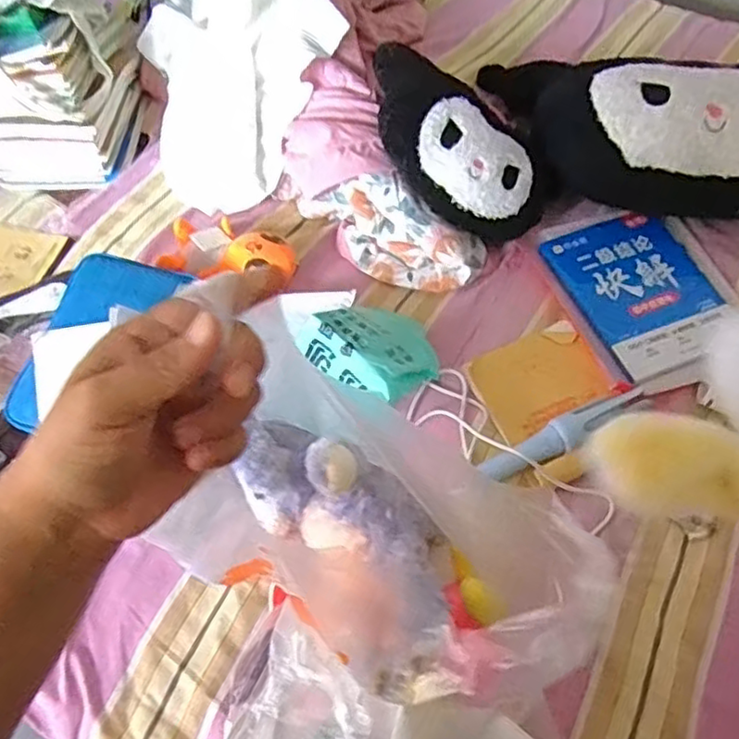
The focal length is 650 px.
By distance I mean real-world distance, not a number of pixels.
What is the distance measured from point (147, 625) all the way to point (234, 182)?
28.19 inches

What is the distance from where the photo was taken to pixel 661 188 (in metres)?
1.092

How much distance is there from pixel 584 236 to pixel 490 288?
19.9cm

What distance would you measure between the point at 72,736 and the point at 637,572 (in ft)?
2.296

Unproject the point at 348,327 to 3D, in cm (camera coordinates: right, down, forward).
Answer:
(-2.8, -5.8, 90.4)

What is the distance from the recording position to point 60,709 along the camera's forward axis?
0.753 metres

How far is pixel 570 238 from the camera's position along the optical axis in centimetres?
108.7

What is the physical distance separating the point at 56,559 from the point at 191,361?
11.2cm

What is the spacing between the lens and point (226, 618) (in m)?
0.792

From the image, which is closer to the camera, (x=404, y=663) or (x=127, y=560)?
(x=404, y=663)

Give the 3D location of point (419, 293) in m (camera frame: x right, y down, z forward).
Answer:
(0.080, -0.122, 1.042)

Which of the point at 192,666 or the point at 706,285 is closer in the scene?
the point at 192,666

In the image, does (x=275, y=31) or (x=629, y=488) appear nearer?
(x=629, y=488)

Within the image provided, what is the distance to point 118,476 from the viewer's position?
0.918 feet

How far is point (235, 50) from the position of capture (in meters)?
1.190

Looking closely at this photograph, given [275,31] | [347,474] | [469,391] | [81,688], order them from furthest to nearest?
[275,31] > [469,391] > [81,688] > [347,474]

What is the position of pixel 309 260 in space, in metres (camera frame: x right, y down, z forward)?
(-0.099, -0.181, 1.089)

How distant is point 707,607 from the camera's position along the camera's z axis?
77.0 centimetres

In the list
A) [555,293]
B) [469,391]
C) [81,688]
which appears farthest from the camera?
[555,293]

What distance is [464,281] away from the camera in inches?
39.97

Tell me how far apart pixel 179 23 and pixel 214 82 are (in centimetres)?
16.8

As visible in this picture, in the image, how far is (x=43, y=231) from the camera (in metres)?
1.101

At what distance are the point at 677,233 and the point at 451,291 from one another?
41.7cm
